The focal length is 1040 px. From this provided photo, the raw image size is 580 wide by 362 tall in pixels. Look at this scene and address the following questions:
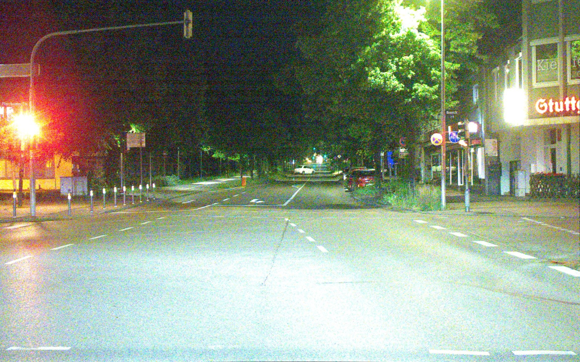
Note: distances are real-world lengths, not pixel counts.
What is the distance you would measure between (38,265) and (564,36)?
28.8 metres

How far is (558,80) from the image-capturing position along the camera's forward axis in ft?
131

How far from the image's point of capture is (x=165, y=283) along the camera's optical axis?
44.1 ft

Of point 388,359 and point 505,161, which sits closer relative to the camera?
point 388,359

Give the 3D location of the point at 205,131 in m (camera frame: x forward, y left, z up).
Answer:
(69.37, 5.51, 3.05)

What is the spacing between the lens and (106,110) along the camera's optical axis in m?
58.0

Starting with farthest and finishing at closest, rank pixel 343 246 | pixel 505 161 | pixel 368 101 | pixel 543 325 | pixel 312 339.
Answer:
pixel 505 161
pixel 368 101
pixel 343 246
pixel 543 325
pixel 312 339

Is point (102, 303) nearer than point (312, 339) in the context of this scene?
No

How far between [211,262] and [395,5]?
23.0m

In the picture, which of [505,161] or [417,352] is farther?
[505,161]

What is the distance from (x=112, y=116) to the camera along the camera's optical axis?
5805cm

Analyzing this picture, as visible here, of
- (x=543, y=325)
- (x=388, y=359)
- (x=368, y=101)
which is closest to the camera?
(x=388, y=359)

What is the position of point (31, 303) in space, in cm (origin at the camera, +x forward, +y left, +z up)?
(1141, 283, -138)

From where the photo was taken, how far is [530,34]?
45.3 m

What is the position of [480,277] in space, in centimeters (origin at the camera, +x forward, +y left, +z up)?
(1459, -271, -141)

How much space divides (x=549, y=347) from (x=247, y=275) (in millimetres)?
6286

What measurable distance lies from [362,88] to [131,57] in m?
21.0

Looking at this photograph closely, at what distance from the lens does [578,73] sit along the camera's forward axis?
39203 mm

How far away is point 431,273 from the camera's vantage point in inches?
597

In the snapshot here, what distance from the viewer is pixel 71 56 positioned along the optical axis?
6060 centimetres

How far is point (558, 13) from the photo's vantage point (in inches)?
1569

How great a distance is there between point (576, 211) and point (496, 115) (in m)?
19.1

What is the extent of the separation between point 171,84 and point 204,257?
45057 millimetres
